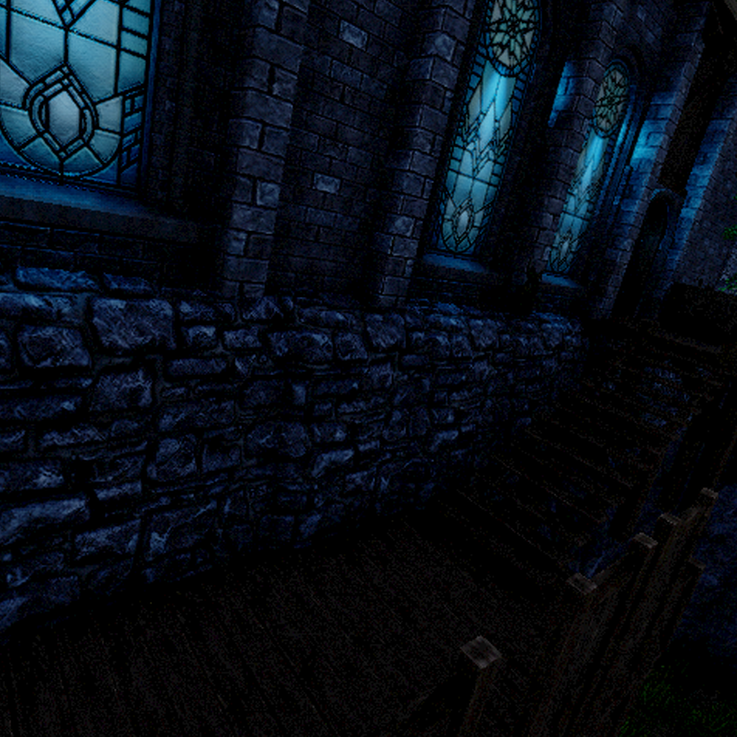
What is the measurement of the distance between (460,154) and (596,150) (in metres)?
3.58

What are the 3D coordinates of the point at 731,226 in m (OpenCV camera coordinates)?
(9.81, -3.84, 12.95)

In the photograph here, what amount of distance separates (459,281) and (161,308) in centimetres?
432

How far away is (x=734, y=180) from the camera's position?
512 inches

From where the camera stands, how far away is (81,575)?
453 centimetres

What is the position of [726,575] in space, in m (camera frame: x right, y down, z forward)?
(8.23, 4.73, 11.14)

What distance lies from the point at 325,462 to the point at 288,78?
4040 millimetres

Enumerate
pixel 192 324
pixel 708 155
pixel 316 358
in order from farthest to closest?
pixel 708 155 > pixel 316 358 > pixel 192 324

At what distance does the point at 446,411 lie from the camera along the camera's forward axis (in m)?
7.29

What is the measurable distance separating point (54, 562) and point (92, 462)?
0.89 metres

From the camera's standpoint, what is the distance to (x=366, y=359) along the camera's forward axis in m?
6.00

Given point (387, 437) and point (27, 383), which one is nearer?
point (27, 383)

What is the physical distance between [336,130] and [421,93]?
1.06 meters

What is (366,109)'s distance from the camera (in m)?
5.53

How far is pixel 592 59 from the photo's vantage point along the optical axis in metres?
6.96

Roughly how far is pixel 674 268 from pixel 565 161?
6.00 m

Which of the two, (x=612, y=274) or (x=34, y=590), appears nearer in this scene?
(x=34, y=590)

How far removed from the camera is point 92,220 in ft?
13.7

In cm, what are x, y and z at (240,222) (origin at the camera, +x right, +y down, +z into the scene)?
(-119, -138, 468)

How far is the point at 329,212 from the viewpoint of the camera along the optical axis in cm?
572

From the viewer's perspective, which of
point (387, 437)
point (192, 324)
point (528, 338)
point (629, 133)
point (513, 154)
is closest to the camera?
point (192, 324)

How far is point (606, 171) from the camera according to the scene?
9.10 metres

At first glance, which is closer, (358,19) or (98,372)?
(98,372)
